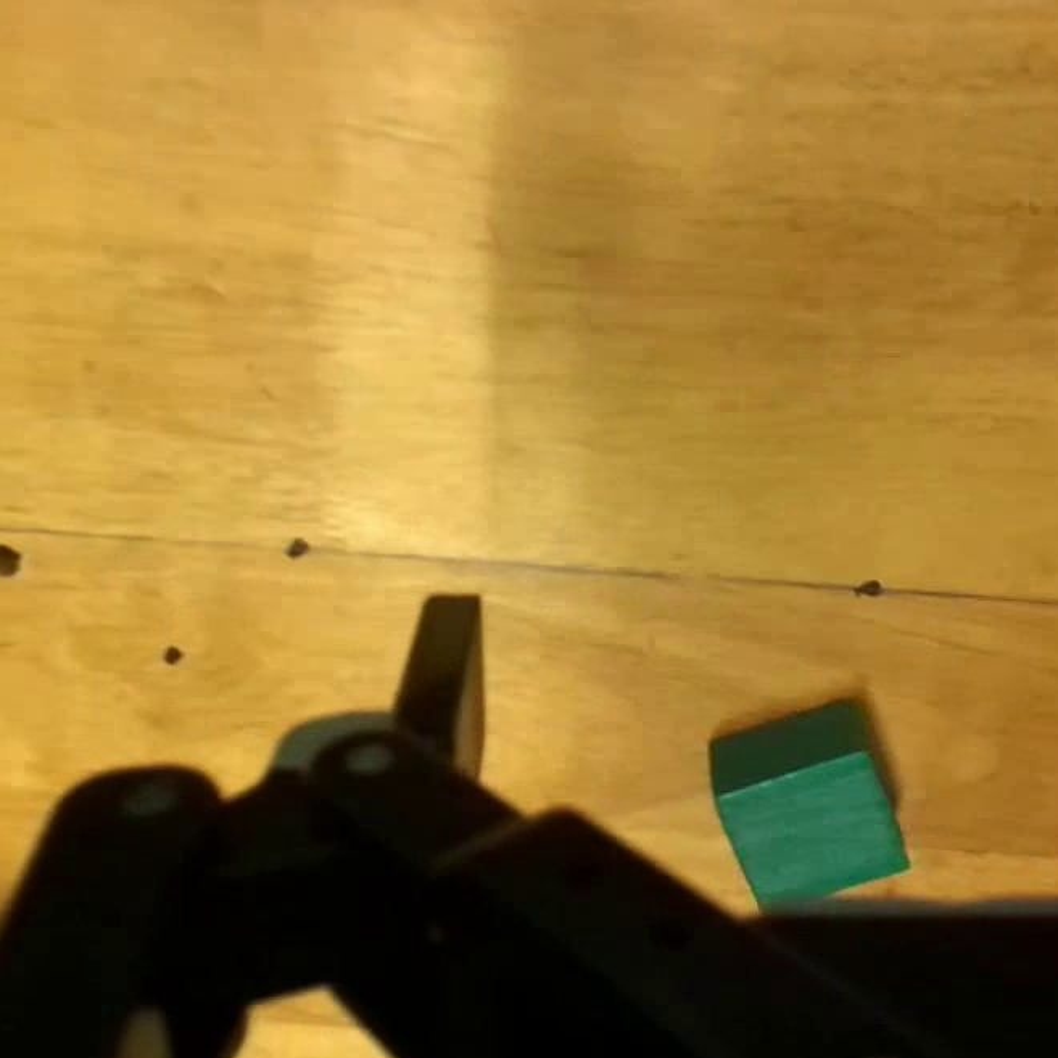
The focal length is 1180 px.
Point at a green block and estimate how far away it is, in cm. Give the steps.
Position in the image: (817, 814)
Edge pixels: (723, 828), (892, 779)
Span in pixels = √((892 − 723)² + (828 − 779)²) = 176 px
Physical span ≈ 4.7 cm
Distance = focal length × physical span ÷ span in pixels = 1180 × 4.7 ÷ 176 = 31.5 cm
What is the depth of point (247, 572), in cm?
33.0
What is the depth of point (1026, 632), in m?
0.322
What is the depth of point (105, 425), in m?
0.318
